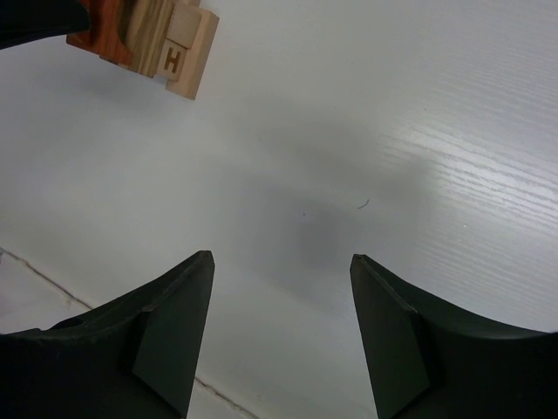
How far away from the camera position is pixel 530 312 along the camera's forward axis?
24.0 centimetres

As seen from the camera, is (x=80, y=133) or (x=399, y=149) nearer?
(x=399, y=149)

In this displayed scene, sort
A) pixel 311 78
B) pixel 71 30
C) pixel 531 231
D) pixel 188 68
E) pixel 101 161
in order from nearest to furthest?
pixel 71 30 → pixel 531 231 → pixel 311 78 → pixel 188 68 → pixel 101 161

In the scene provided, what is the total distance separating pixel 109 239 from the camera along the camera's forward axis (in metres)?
0.373

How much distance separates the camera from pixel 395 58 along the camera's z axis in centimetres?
25.3

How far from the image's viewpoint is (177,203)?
1.101 ft

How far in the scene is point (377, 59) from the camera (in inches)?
10.14

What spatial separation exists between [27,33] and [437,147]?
0.261m

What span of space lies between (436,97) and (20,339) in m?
0.268

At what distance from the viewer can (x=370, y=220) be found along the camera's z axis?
273mm

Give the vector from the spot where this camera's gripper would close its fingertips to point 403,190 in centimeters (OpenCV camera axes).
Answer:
(9.3, -3.9, 11.3)

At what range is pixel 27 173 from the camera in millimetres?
408

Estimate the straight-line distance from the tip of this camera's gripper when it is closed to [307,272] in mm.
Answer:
152

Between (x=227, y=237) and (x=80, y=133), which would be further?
(x=80, y=133)

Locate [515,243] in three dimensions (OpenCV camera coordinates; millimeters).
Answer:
(162, 21, 239)

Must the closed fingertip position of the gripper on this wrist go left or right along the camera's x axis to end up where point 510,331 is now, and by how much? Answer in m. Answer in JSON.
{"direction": "right", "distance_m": 0.048}

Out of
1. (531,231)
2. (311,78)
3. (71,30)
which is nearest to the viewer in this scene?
(71,30)

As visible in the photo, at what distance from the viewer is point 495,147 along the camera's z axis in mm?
237

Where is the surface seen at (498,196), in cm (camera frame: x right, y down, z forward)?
(15.0, -1.2, 24.0)

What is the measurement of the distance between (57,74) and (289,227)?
0.313m

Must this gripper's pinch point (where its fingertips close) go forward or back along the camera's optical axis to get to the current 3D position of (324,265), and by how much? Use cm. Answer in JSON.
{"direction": "forward", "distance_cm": 14.1}

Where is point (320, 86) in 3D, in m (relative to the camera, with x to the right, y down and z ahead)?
(0.028, -0.102, 0.275)

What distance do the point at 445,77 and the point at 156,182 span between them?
0.887 feet

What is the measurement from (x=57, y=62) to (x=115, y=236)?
20.2 centimetres

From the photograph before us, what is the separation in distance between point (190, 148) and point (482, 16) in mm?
253

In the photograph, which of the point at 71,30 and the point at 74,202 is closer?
the point at 71,30

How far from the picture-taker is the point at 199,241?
33.2 cm
